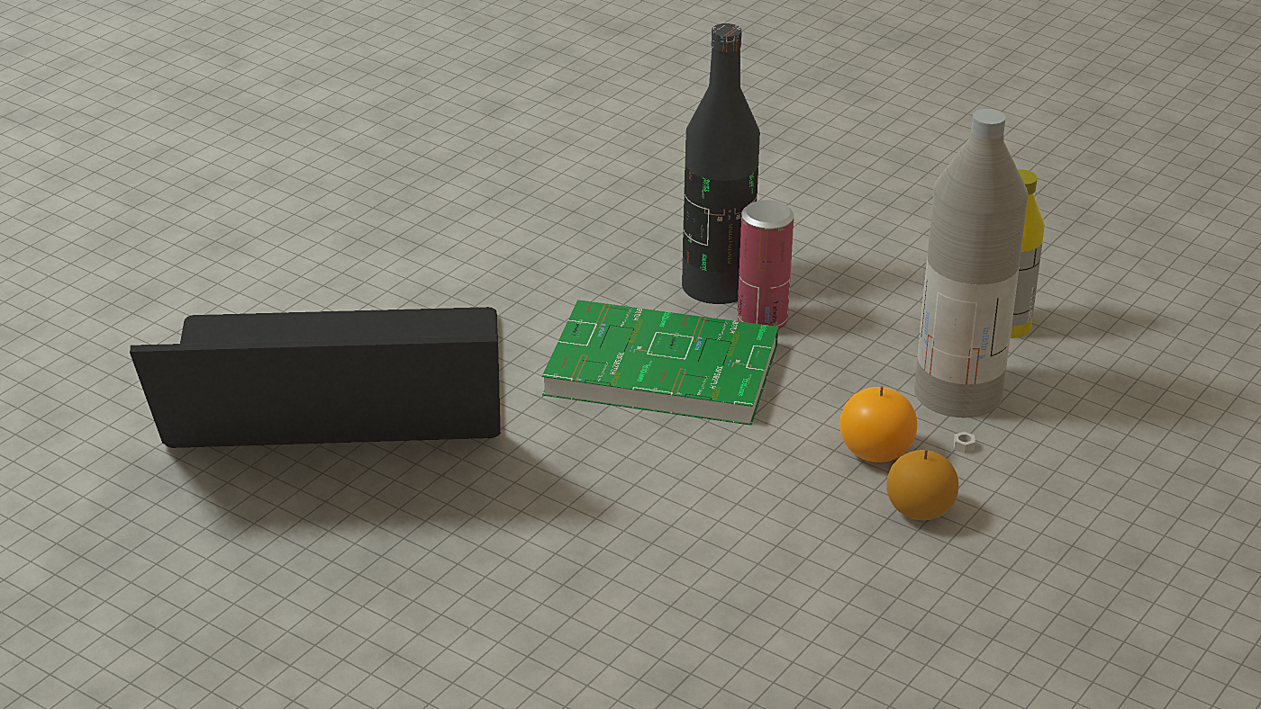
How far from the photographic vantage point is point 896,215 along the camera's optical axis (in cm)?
253.5

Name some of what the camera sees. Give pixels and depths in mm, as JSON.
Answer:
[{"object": "laptop", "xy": [325, 378], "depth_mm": 2040}, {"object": "book", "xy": [661, 362], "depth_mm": 2246}]

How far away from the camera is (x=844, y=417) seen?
2.13 meters

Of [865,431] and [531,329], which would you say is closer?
[865,431]

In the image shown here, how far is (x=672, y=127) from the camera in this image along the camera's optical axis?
270.3 cm

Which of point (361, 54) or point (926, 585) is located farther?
point (361, 54)

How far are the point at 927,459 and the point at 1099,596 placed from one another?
197mm

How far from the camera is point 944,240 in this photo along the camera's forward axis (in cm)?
211.7

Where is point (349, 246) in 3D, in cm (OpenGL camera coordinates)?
(-30.9, 11.9, -246.9)

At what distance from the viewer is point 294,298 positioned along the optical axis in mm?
2380

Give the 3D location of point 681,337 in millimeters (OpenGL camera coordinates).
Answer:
(52, 17, -2283)

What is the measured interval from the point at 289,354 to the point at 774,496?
1.540ft

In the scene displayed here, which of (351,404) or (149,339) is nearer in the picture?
(351,404)

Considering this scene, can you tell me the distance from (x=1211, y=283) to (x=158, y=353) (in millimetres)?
1135

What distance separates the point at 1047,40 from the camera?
9.544 ft

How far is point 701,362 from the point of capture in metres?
2.25

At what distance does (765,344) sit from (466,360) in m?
0.38

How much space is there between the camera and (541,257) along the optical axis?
8.047 feet
